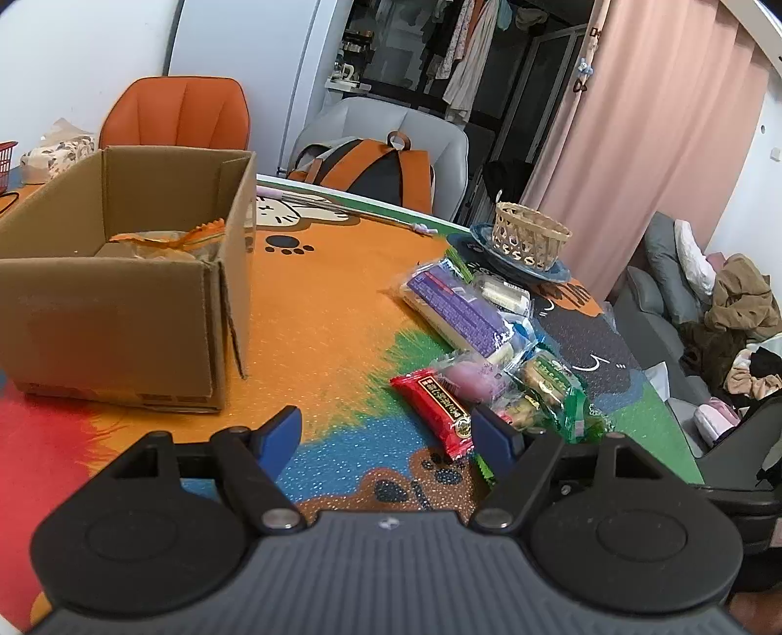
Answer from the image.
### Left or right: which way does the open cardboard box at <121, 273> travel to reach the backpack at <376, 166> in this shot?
right

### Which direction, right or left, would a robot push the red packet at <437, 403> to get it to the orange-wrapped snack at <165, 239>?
left

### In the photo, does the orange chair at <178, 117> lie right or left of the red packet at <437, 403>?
left

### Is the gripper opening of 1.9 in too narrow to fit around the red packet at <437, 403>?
no

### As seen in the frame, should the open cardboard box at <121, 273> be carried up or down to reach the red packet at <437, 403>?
down

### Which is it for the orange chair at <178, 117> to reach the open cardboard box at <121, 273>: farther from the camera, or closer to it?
closer

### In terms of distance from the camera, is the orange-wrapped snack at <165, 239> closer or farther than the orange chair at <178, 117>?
closer

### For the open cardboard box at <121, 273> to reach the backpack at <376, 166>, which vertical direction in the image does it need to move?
up

